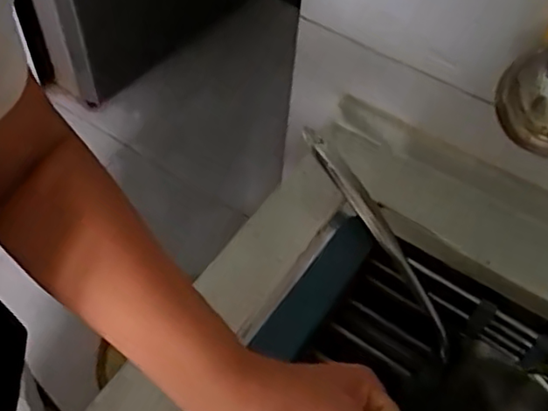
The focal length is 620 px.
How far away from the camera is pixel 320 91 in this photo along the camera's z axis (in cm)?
68.9

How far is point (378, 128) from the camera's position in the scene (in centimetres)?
67.0

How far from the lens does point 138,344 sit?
1.167 feet

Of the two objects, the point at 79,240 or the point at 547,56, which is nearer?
the point at 79,240

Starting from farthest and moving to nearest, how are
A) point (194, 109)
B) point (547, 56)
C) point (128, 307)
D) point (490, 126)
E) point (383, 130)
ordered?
point (194, 109)
point (383, 130)
point (490, 126)
point (547, 56)
point (128, 307)

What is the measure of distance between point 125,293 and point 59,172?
0.082 meters

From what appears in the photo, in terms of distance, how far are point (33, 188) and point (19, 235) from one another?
0.105ft

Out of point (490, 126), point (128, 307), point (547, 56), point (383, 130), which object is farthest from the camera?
point (383, 130)

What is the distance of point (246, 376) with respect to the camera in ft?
1.099

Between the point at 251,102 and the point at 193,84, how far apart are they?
0.167m

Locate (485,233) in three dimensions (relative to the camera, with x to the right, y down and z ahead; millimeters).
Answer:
(234, 30, 679)

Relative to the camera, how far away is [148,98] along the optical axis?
5.362 feet

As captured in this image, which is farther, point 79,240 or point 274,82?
point 274,82

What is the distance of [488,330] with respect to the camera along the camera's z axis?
618mm

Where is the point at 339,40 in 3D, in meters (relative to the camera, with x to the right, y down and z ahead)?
(0.068, -0.170, 0.634)

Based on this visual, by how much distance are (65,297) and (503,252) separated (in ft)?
1.597

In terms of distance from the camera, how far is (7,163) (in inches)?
14.99

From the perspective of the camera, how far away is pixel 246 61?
1.745m

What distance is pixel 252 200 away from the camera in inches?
61.31

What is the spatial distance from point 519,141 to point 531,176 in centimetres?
15.4

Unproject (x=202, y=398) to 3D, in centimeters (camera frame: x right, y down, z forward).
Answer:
(-4.0, 10.7, 34.2)

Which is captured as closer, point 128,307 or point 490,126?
point 128,307

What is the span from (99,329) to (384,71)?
1.290ft
